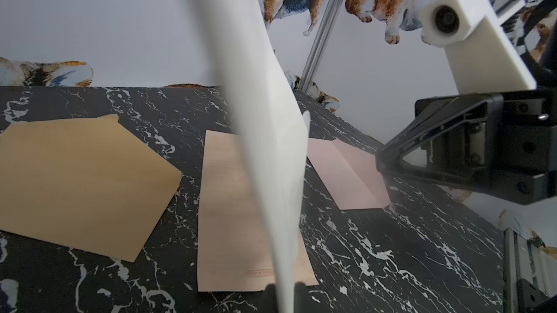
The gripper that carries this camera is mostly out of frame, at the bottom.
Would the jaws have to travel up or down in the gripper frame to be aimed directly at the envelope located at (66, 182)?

Down

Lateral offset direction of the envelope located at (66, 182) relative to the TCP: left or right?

Left

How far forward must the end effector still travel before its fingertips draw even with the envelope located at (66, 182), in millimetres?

~167 millimetres

